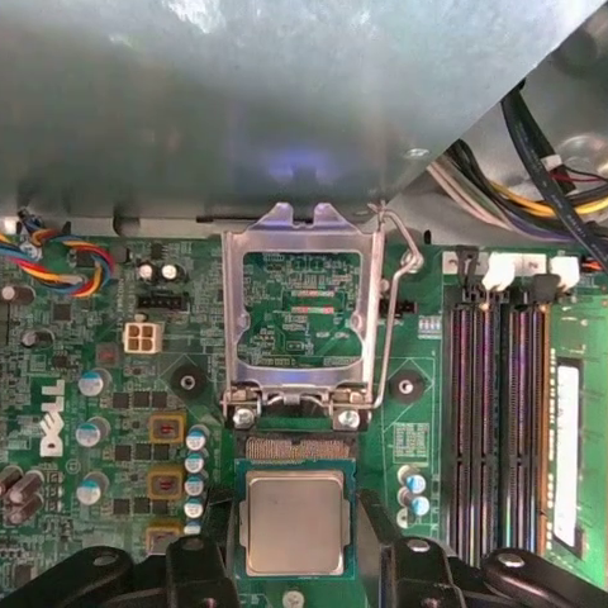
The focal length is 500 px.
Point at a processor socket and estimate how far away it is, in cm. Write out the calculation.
Pixel: (294, 513)
Edges: (295, 470), (295, 575)
Size in pixels = 575 - 470 = 105 px
True size ≈ 3.4 cm
Depth = focal length * true size / size in pixels = 500 * 3.4 / 105 = 16.2 cm
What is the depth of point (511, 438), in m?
0.17
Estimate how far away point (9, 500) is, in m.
0.16
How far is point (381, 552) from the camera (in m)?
0.12
